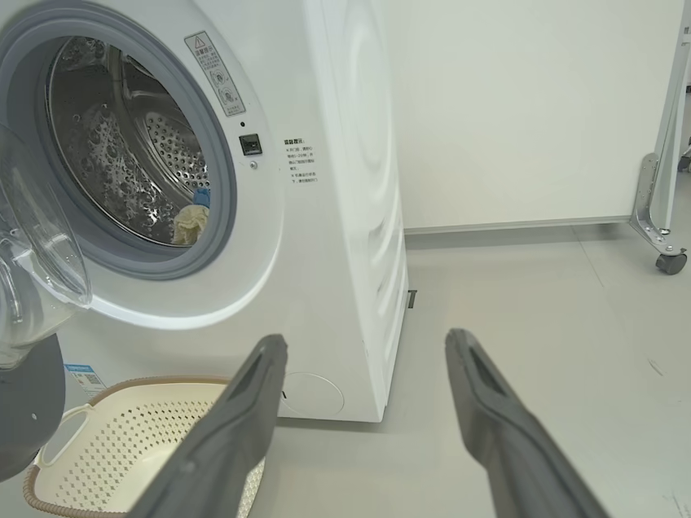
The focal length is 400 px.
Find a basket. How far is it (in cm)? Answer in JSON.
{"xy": [84, 485], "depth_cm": 57.5}
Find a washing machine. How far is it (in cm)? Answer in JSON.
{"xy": [195, 108], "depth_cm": 41.6}
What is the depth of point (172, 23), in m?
0.376
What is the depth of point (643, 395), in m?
0.631
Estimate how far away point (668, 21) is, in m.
0.788
